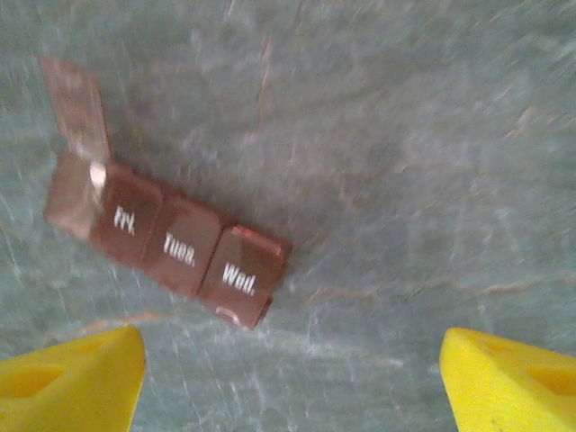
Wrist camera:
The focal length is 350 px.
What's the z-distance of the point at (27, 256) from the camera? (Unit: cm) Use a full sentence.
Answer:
From the lens, the point at (27, 256) is about 19.5 cm away.
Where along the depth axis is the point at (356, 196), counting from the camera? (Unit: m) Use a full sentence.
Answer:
Measured from the camera, the point at (356, 196) is 0.154 m away.
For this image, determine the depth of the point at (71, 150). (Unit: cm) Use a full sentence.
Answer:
From where the picture was taken, the point at (71, 150) is about 15.5 cm away.
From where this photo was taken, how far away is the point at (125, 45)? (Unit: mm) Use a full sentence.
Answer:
The point at (125, 45) is at a depth of 167 mm.
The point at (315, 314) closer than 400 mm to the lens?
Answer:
Yes
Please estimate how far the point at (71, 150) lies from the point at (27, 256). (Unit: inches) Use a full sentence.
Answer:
distance from the point at (71, 150) to the point at (27, 256) is roughly 3.3 in
